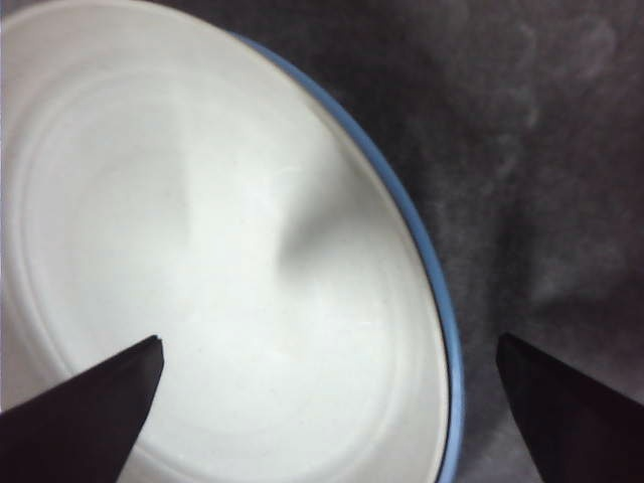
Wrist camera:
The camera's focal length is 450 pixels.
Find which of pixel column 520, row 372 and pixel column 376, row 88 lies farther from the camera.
pixel column 376, row 88

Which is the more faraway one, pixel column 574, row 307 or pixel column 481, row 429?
pixel column 481, row 429

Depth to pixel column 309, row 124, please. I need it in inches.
5.0

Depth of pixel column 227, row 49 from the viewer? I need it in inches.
5.0

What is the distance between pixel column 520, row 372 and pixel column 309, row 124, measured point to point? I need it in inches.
3.3

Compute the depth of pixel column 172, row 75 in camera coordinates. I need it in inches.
5.5

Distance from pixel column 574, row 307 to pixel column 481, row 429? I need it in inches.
1.9

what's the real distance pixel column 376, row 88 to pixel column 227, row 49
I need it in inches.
1.7

